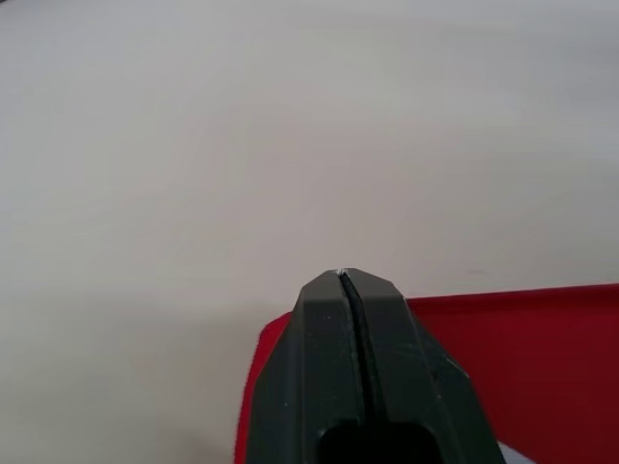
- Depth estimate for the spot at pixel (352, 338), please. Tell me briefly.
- Depth: 66 mm.
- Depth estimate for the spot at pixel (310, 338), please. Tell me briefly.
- Depth: 66 mm.
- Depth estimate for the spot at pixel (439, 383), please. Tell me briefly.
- Depth: 61 mm.
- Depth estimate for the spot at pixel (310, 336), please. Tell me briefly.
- Depth: 66 mm.
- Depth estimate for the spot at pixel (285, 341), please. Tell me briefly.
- Depth: 68 mm.
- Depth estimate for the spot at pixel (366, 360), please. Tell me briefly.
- Depth: 62 mm.
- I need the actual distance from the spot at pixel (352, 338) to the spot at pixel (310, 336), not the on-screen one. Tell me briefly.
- They're about 6 mm apart.
